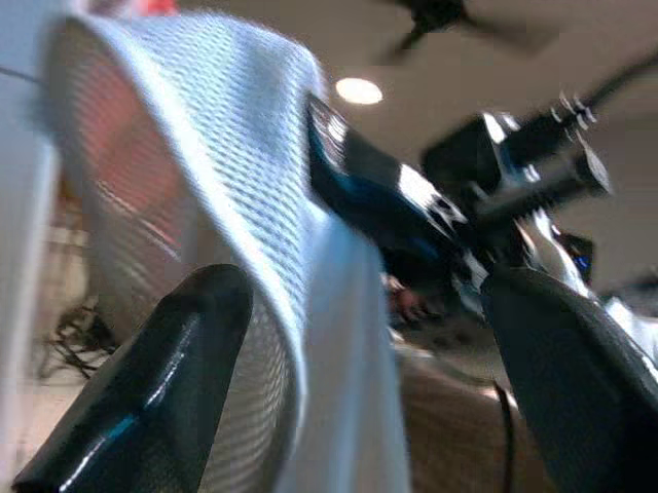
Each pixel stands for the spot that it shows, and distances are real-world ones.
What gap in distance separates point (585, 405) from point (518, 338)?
22 mm

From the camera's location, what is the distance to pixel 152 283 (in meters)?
0.110

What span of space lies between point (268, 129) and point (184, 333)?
0.067 m

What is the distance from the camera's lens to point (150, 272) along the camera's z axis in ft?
0.360

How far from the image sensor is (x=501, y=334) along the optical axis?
9.6 cm

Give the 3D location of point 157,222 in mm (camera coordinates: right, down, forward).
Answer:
(-43, -7, 105)

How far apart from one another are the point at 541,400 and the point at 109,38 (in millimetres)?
121

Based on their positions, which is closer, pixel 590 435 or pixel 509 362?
pixel 590 435

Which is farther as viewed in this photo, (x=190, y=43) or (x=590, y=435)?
(x=190, y=43)

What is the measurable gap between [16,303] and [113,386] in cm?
28.4

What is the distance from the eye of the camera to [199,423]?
0.231 ft

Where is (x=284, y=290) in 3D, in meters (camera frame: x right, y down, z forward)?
(-0.010, 0.009, 0.097)

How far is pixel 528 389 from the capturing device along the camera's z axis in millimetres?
84

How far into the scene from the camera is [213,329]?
0.244ft

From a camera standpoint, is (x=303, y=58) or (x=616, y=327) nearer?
(x=616, y=327)

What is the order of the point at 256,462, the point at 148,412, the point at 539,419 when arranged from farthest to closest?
1. the point at 256,462
2. the point at 539,419
3. the point at 148,412

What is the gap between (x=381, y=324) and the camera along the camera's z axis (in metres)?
0.131

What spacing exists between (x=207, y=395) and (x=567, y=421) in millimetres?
63

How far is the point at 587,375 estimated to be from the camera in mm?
66

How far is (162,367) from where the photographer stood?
0.060 metres

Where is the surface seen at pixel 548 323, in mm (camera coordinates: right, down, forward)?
(41, 13, 77)

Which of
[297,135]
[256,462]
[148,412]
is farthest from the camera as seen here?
[297,135]
